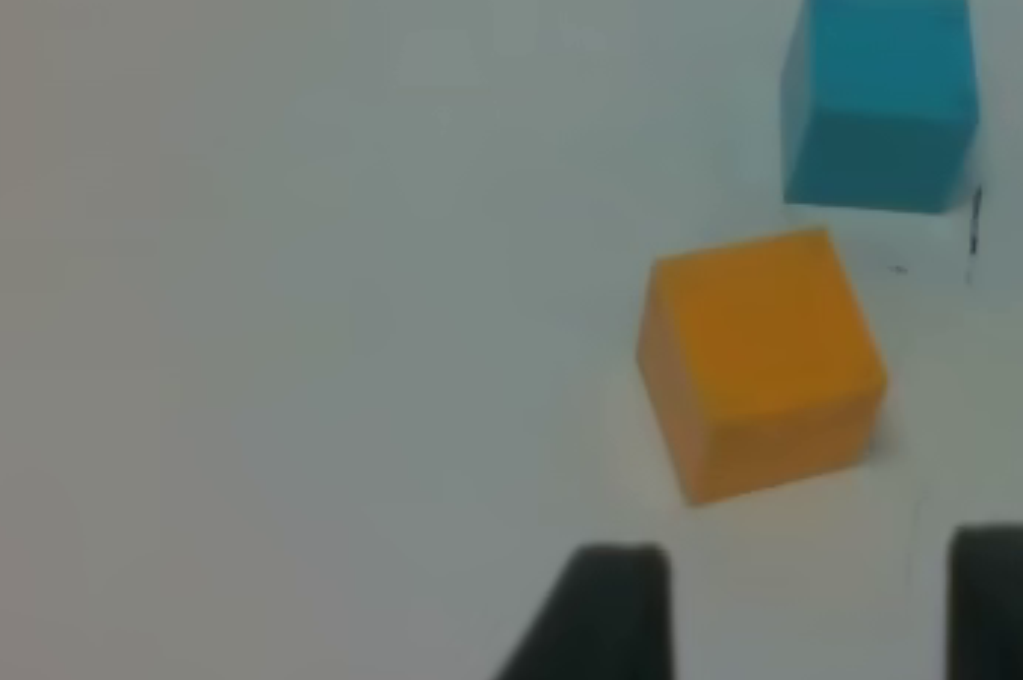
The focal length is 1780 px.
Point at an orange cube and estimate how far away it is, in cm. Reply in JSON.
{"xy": [764, 365], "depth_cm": 36.7}
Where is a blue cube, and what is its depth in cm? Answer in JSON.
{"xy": [876, 90], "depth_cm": 41.5}
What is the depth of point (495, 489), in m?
0.383
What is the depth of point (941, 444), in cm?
40.6
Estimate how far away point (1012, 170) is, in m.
0.458
